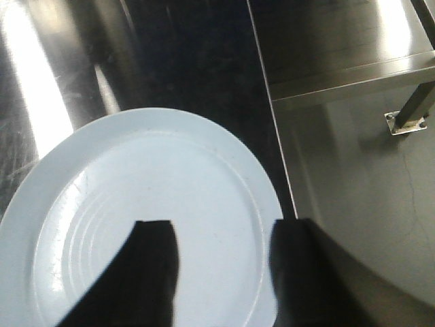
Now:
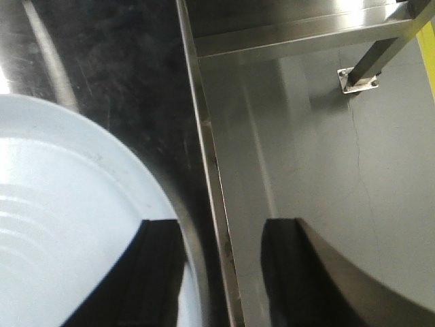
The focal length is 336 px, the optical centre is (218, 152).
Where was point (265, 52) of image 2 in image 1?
[314, 97]
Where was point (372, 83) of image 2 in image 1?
[420, 125]
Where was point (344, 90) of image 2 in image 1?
[392, 132]
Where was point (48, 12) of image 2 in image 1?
[177, 65]
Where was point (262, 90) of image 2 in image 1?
[311, 134]
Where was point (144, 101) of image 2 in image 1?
[240, 115]
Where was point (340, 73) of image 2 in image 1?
[387, 116]
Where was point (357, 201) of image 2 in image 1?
[415, 242]
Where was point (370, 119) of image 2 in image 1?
[422, 160]
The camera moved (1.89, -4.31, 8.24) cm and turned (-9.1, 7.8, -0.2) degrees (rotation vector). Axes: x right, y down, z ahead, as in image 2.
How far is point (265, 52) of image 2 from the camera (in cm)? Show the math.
Match in image 1: (314, 97)
Lens distortion: small
Without the rotation = (314, 97) rotated by (9.1, -7.8, 0.2) degrees = (269, 43)
Disparity in y = 43 - 52 = -9 px, too small to triangulate
Depth ~ 63.2 cm
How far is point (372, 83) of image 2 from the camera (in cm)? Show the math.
Match in image 1: (420, 125)
Lens distortion: small
Without the rotation = (420, 125) rotated by (9.1, -7.8, 0.2) degrees = (366, 74)
Disparity in y = 74 - 83 = -9 px, too small to triangulate
Depth ~ 96.8 cm
